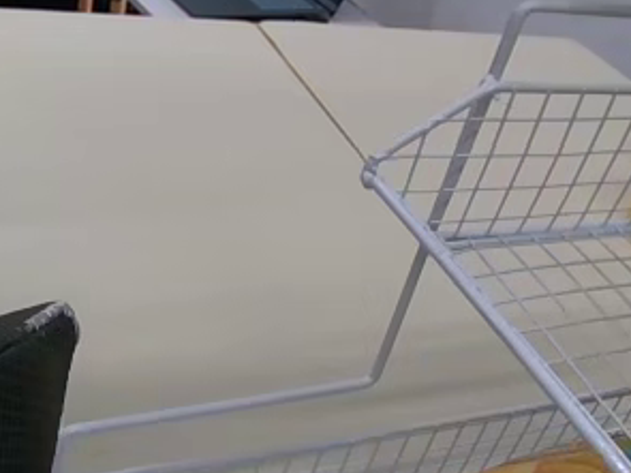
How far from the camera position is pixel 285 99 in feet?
2.177

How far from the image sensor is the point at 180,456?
13.81 inches

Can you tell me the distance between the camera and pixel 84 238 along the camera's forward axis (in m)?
0.461

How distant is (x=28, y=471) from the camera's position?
0.084 meters

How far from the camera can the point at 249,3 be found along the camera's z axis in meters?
1.162

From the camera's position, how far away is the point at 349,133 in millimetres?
634

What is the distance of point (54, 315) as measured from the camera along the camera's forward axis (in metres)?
0.097
